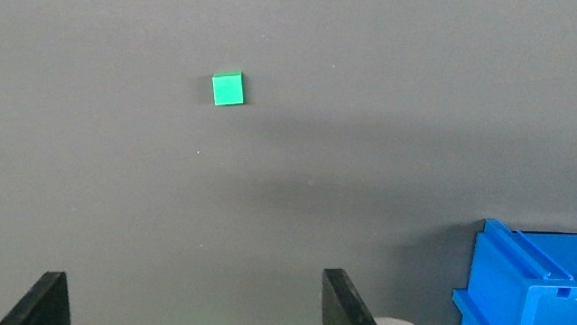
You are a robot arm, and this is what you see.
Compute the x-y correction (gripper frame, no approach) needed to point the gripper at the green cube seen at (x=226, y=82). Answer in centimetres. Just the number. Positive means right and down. (1.3, -9.4)
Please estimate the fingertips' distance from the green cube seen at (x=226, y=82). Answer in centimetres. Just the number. 39.2
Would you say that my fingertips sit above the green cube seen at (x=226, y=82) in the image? no
